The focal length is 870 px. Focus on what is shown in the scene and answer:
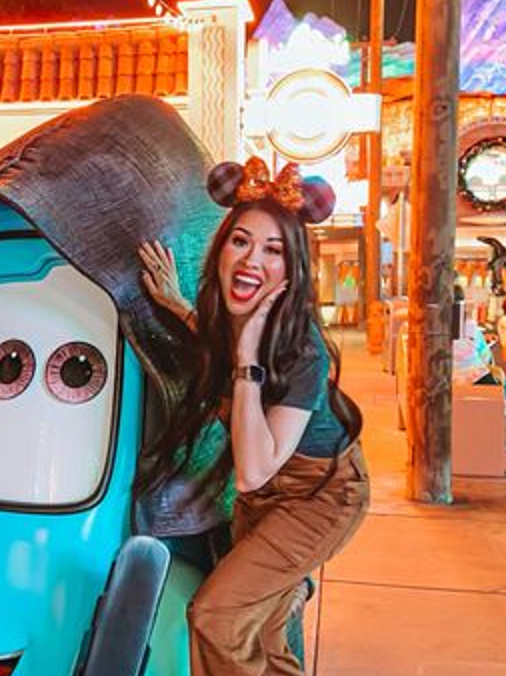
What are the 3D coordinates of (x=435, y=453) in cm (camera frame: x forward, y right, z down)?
(623, 129, 81)

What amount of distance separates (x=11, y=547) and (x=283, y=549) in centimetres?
87

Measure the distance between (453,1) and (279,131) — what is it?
480cm

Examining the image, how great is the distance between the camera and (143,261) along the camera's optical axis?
9.46 feet

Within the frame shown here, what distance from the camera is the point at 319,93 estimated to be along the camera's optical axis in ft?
35.1

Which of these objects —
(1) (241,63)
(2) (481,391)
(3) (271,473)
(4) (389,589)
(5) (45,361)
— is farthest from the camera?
(1) (241,63)

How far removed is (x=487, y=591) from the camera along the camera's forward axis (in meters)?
4.59

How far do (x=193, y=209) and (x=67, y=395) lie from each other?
88 centimetres

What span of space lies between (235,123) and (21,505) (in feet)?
29.1

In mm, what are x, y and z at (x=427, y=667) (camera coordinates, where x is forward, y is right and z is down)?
(3698, 727, 1378)

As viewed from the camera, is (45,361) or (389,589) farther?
(389,589)

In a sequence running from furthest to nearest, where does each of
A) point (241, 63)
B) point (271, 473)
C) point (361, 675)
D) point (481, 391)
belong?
point (241, 63) > point (481, 391) > point (361, 675) > point (271, 473)

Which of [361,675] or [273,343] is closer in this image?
[273,343]

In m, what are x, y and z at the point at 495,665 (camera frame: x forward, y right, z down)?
(3.72, 1.01, 1.37)

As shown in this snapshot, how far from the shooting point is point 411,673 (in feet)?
12.0

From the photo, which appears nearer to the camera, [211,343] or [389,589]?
[211,343]

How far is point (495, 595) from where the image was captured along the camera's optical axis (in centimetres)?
454

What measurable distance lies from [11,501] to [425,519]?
3.79 metres

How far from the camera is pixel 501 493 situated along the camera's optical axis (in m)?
6.60

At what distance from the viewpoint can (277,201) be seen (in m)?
2.46

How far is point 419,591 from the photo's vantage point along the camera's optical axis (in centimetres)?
461

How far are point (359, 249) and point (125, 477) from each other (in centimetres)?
3279

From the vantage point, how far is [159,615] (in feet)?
8.87
